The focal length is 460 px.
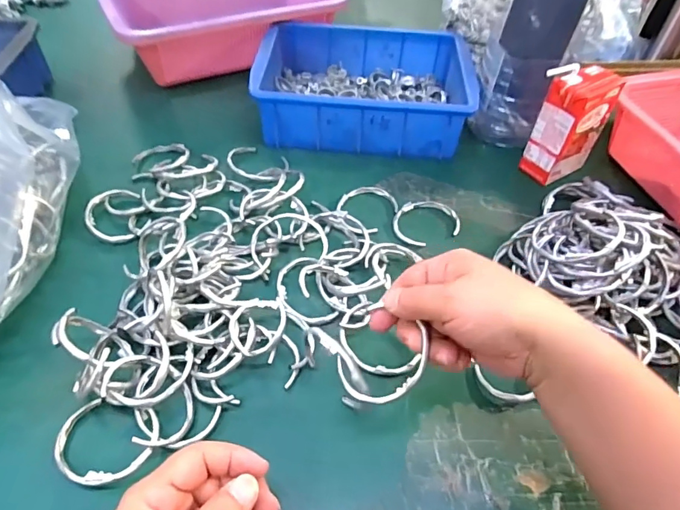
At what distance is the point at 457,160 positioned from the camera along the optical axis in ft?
1.803

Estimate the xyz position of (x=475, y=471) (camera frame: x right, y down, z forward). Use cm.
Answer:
(9.2, 14.7, 30.9)

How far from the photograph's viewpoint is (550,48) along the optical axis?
487mm

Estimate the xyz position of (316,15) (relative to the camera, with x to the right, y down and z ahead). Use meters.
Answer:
(-0.030, -0.314, 0.599)

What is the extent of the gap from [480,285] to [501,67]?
0.336 m

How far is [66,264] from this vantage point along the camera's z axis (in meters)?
0.405

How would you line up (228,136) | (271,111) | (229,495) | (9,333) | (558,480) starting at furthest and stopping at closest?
(228,136), (271,111), (9,333), (558,480), (229,495)

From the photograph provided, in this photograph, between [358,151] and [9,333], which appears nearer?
[9,333]

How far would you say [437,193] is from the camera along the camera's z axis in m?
0.489

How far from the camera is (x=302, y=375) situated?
346mm

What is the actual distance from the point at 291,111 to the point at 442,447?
13.93 inches

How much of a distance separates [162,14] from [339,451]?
2.191 feet

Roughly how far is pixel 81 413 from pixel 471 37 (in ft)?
1.865

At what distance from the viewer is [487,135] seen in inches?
21.62

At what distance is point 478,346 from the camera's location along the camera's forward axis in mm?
260

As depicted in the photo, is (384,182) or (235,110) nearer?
(384,182)

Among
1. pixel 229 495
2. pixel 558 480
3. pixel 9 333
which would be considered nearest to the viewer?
pixel 229 495

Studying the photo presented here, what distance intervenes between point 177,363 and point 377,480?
0.536 ft

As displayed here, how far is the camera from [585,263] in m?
0.364

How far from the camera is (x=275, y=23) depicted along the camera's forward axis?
22.32 inches

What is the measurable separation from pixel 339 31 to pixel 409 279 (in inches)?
16.16

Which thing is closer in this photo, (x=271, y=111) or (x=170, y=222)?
(x=170, y=222)

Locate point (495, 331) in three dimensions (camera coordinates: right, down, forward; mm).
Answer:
(86, 42, 252)
